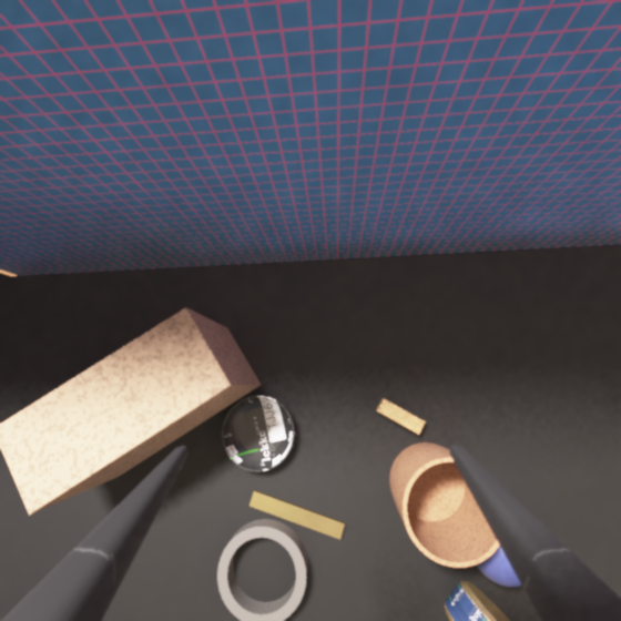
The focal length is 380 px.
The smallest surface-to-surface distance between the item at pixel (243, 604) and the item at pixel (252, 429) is 6 cm.
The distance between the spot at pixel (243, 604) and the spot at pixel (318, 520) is 12 cm.
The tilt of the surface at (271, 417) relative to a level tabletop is 1 deg.
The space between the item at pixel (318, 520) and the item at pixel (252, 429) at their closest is 3 cm.
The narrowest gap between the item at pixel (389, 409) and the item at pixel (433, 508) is 1 cm.
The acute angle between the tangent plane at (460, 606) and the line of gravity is 16 deg.
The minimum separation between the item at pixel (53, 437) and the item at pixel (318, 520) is 10 cm.
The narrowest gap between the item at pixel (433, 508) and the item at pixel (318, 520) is 6 cm.
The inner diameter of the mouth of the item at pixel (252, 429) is 8 cm.
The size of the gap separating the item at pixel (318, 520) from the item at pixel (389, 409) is 13 cm.
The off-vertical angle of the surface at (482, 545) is 0 deg.
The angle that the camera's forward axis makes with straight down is 11 deg.
